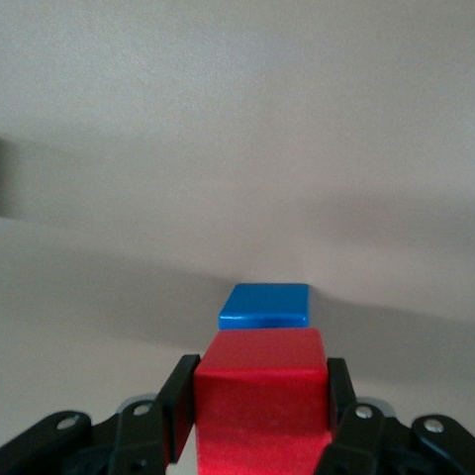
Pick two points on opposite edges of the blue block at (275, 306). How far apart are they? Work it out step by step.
True span ≈ 5.0 cm
Endpoints: (223, 306), (309, 306)
Span in pixels = 309 - 223 = 86 px
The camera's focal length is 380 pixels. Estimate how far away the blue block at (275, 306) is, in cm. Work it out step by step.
Distance = focal length * true span / span in pixels = 380 * 5.0 / 86 = 22.1 cm
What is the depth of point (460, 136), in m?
0.23
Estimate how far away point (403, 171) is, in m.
0.23
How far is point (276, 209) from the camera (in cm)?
24.3
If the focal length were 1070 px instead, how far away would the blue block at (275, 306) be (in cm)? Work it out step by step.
Distance = focal length * true span / span in pixels = 1070 * 5.0 / 86 = 62.2 cm
